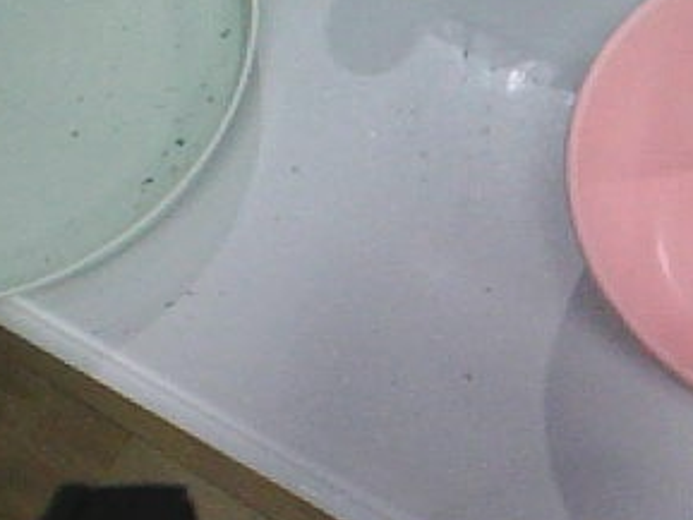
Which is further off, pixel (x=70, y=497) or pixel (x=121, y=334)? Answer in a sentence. Seen from the camera, of pixel (x=70, y=497) and pixel (x=121, y=334) the further one is pixel (x=121, y=334).
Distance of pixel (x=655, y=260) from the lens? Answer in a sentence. In this image, the depth of pixel (x=655, y=260) is roughly 0.335 m.
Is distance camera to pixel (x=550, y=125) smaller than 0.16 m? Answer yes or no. No
